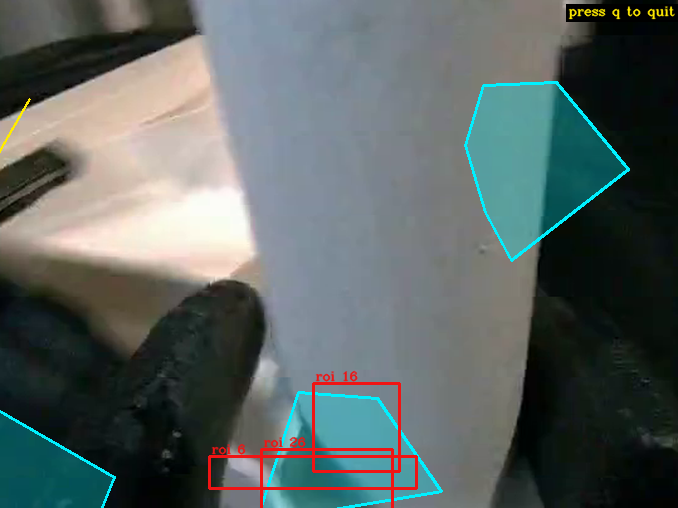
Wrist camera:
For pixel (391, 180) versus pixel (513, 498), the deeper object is pixel (513, 498).
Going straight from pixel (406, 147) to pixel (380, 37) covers 1 centimeter.
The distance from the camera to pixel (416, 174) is 5 centimeters.
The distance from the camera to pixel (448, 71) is 5 centimeters.
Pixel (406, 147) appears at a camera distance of 5 centimeters.
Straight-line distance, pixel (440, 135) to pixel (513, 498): 6 centimeters.
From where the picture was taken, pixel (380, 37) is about 4 centimeters away.
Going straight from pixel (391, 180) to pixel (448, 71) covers 1 centimeter.
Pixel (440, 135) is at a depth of 5 centimeters.
